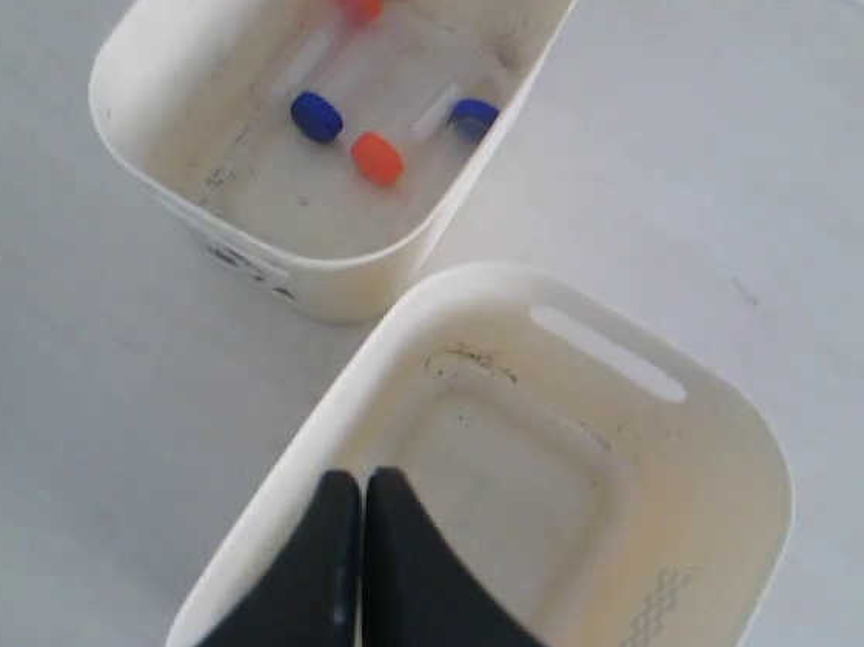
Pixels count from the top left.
object width the blue cap located at (316, 116): 1.4 in
the orange cap located at (375, 159) real width: 1.4 in
real distance the blue cap located at (316, 116) to the orange cap located at (375, 159): 1.9 in
